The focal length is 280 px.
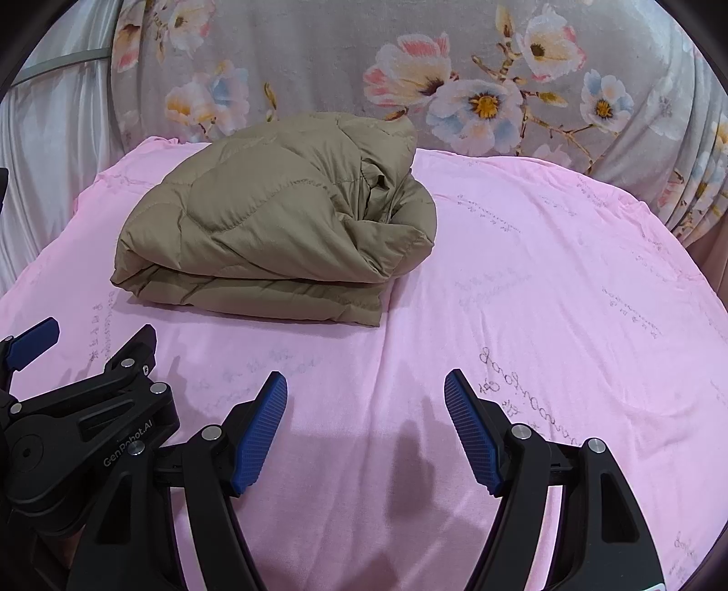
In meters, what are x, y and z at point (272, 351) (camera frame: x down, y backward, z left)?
(0.029, -0.166, 0.058)

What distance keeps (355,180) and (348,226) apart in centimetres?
5.4

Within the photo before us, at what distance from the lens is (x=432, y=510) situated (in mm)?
98

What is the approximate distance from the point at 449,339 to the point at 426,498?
102 millimetres

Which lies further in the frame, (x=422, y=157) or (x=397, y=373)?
(x=422, y=157)

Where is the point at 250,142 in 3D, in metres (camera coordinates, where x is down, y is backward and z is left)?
(-0.137, -0.194, 0.098)

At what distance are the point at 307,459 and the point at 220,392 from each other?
0.215 ft

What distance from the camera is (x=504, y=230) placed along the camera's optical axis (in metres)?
0.307

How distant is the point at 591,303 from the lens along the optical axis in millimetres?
209

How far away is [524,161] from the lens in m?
0.494

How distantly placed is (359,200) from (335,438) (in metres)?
0.149

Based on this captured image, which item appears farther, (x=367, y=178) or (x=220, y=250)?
(x=367, y=178)

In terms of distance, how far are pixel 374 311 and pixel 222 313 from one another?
0.365 feet

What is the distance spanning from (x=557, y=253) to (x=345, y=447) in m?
0.312

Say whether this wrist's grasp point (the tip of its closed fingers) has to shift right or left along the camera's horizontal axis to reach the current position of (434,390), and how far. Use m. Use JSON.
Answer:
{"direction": "right", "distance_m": 0.037}

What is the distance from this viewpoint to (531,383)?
148 mm

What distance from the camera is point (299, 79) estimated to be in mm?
429

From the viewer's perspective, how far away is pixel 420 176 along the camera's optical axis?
40.7cm

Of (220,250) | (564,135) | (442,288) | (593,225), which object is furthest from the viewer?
(564,135)

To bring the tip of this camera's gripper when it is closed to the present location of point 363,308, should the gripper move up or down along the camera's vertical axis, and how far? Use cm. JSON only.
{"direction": "up", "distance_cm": 3.5}

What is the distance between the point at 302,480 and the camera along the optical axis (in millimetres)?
109

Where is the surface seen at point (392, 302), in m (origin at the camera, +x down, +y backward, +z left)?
(-0.002, -0.203, -0.019)

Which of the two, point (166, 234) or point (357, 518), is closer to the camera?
point (357, 518)

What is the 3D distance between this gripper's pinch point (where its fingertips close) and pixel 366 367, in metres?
0.031

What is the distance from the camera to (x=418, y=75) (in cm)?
40.8

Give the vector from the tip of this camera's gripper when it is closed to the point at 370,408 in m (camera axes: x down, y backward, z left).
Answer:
(0.018, -0.010, -0.001)

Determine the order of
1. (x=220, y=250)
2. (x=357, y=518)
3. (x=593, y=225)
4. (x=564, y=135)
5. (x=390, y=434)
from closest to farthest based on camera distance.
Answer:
(x=357, y=518) → (x=390, y=434) → (x=220, y=250) → (x=593, y=225) → (x=564, y=135)
